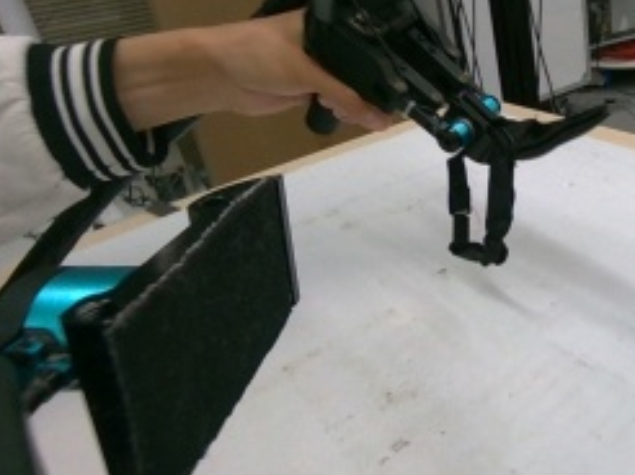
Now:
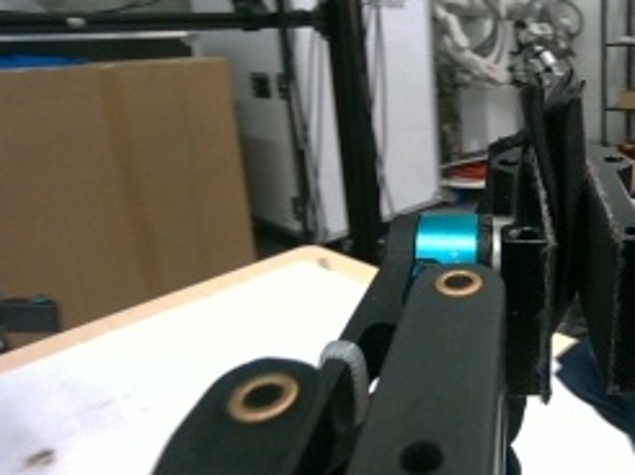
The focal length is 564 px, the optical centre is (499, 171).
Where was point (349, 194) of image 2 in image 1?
[504, 74]
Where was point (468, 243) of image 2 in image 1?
moved
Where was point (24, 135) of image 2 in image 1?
[212, 23]
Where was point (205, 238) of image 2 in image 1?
hidden
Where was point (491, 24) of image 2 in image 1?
out of view
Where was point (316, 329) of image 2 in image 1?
hidden
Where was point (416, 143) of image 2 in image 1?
[564, 21]
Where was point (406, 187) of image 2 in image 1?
[555, 68]
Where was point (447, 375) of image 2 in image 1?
on the gripper
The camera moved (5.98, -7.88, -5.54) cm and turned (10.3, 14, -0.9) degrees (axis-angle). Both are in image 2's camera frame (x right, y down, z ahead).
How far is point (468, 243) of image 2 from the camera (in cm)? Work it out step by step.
Match in image 1: it moved, so can't triangulate
Depth by eye ≈ 8.6 cm
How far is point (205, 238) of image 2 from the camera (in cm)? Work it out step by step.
Match in image 1: hidden, so can't triangulate
Depth by eye ≈ 197.2 cm
